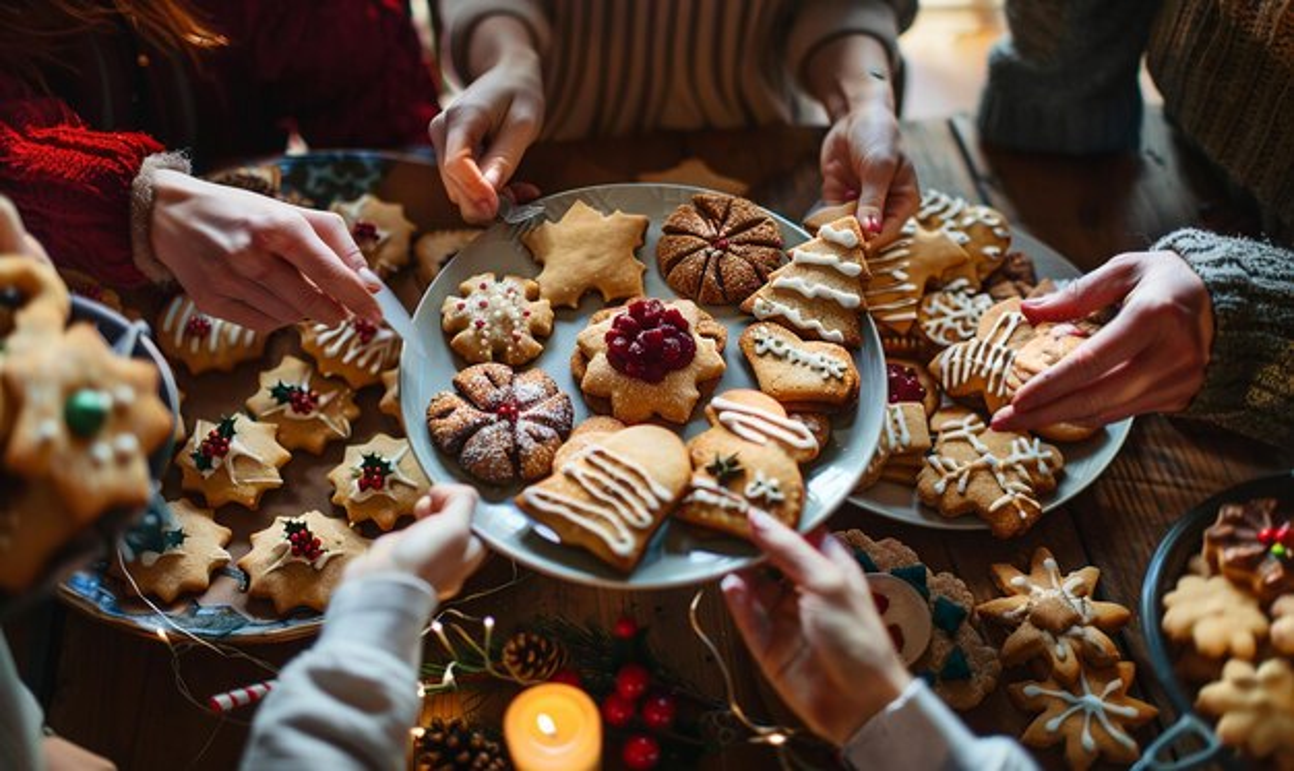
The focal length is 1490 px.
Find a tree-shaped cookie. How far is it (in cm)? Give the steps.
Position in the image: (819, 286)
Opposite edges: (788, 325), (860, 230)
Size in the image = sqrt((860 - 788)**2 + (325 - 230)**2) = 119 px
Real size ~ 7.1 cm
Depth = focal length * real size / size in the image = 1490 * 7.1 / 119 = 88.9 cm
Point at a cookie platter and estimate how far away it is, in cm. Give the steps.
Position in the image: (555, 358)
Opposite edges: (414, 317), (848, 495)
Size in the image = sqrt((848 - 414)**2 + (495 - 317)**2) = 469 px
Real size ~ 26.5 cm
Depth = focal length * real size / size in the image = 1490 * 26.5 / 469 = 84.2 cm
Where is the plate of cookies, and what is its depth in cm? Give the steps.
Position in the image: (648, 379)
Opposite edges: (404, 408), (879, 354)
Size in the image = sqrt((879 - 404)**2 + (408 - 354)**2) = 478 px
Real size ~ 27.5 cm
Depth = focal length * real size / size in the image = 1490 * 27.5 / 478 = 85.7 cm
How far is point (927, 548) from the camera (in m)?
0.91
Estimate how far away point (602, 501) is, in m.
0.79
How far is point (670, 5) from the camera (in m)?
1.07
